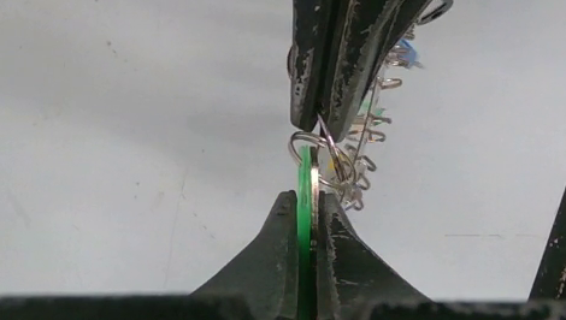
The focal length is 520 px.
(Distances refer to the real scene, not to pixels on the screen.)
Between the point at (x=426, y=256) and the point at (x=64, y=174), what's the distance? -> about 36.2 centimeters
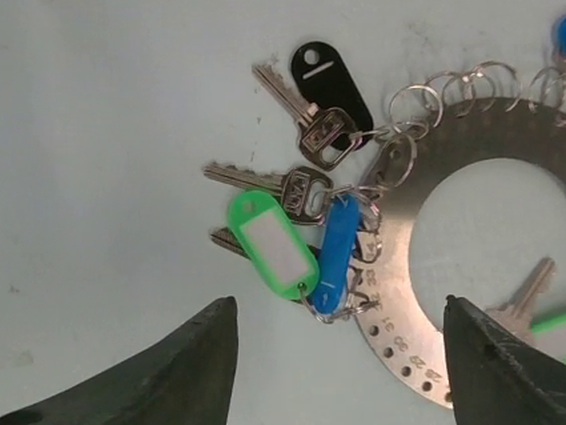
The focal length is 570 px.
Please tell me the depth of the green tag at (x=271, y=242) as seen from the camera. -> about 23.6 centimeters
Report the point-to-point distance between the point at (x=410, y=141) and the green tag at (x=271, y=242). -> about 7.3 centimeters
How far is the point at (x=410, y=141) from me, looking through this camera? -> about 24.2 centimeters
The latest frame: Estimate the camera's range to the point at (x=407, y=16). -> about 24.8 centimeters
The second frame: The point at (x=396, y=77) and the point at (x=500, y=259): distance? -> about 9.2 centimeters
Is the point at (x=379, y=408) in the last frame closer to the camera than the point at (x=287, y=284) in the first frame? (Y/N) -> N
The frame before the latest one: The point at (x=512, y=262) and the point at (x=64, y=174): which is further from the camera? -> the point at (x=64, y=174)
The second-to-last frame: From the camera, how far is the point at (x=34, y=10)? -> about 54.0 centimeters
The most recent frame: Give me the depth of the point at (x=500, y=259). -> about 24.6 centimeters
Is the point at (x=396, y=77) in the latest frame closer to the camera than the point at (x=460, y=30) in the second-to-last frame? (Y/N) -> Y
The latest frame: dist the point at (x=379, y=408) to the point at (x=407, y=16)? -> about 17.0 centimeters
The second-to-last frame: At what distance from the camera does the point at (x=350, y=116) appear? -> about 13.5 centimeters
